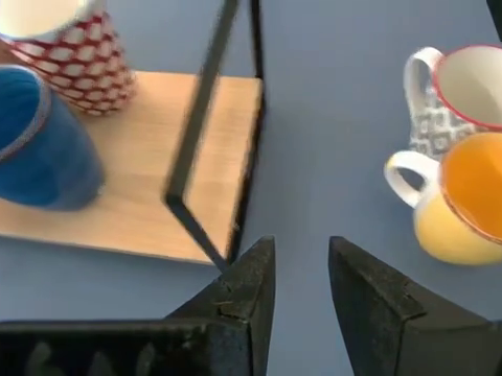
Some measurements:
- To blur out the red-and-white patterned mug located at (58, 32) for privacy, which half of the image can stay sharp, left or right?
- right
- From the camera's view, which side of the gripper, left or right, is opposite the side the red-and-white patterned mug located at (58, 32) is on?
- right
